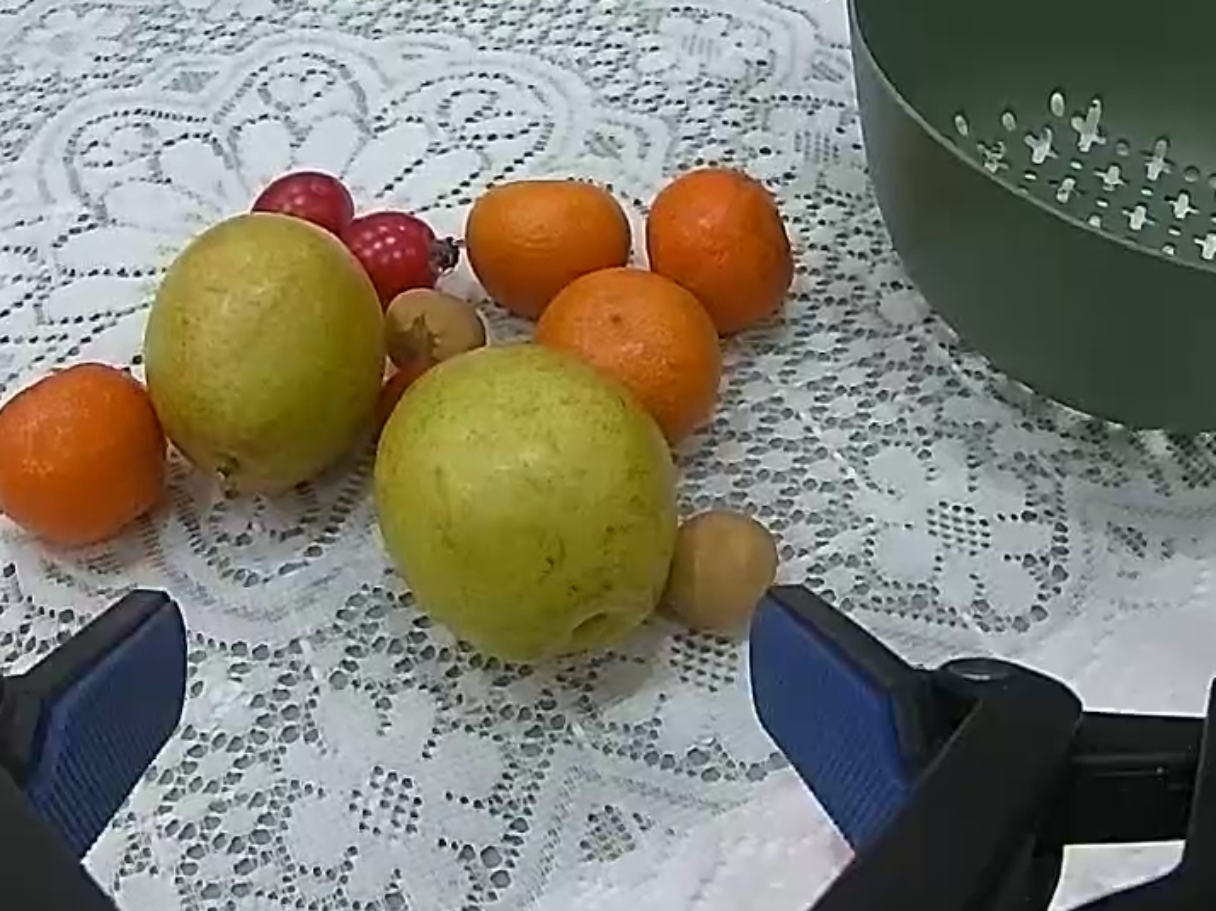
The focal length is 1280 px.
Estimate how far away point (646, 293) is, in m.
0.313
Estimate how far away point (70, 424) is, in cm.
29.1
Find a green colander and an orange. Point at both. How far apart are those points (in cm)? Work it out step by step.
Green colander: at (1164, 167), depth ≈ 39.4 cm
Orange: at (77, 445), depth ≈ 29.0 cm
Gap across the image ≈ 34.5 cm
Depth gap = 39.4 - 29.0 = 10.4 cm
Straight-line distance = sqrt(gap across the image^2 + depth gap^2) = sqrt(34.5^2 + 10.4^2) = 36.0 cm
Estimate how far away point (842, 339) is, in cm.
34.8
